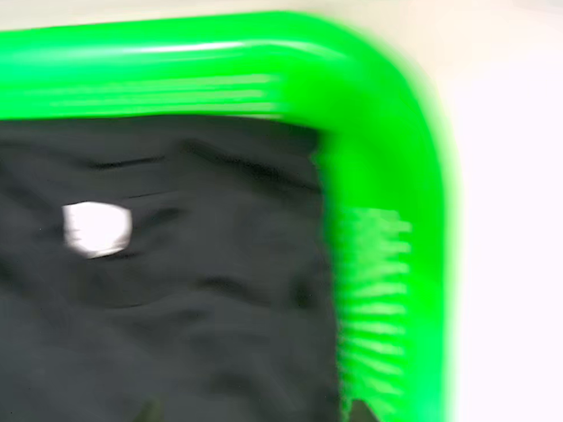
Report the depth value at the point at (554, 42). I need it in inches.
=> It's roughly 8.6 inches from the lens.
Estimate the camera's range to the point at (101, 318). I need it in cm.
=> I'd say 21.3 centimeters.
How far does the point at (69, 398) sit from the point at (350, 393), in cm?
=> Close to 15.7 centimeters.
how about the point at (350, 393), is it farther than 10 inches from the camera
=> Nope.
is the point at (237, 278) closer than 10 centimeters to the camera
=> Nope.
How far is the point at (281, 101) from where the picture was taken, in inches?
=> Roughly 7.1 inches.
